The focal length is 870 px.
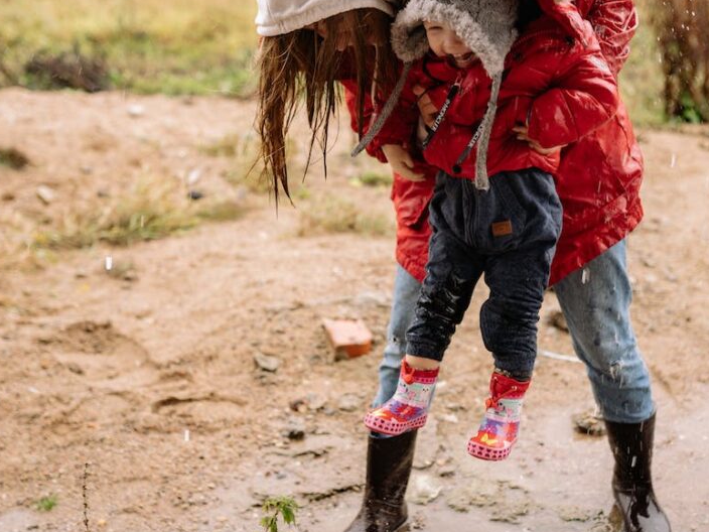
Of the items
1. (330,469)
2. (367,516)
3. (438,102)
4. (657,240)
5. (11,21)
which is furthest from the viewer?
(11,21)

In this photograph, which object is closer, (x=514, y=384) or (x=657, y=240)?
(x=514, y=384)

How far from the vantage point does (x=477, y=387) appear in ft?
11.5

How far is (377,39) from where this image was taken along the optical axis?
6.52 feet

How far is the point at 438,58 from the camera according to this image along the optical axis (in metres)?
2.03

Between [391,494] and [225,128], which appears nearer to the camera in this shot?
[391,494]

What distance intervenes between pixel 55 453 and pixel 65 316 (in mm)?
1006

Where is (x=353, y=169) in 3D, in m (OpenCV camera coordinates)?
(0.00, -0.64, 5.84)

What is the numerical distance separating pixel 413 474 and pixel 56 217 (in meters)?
2.91

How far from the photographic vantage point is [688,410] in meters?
3.32

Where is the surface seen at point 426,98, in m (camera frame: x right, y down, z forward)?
(0.17, -0.40, 2.09)

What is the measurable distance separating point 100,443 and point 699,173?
413 cm

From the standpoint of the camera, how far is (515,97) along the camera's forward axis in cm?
195

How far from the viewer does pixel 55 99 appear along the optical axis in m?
6.69

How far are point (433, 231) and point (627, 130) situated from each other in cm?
56

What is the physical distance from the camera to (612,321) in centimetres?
230

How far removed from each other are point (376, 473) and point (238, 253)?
227cm

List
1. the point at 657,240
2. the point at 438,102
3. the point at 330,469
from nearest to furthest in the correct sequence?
the point at 438,102, the point at 330,469, the point at 657,240

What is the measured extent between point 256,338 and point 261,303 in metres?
0.26

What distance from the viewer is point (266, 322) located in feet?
12.8

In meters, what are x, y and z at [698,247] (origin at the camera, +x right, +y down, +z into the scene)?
(1.86, -0.10, 4.64)

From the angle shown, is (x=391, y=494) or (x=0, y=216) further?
(x=0, y=216)

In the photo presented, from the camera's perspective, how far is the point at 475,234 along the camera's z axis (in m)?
2.07
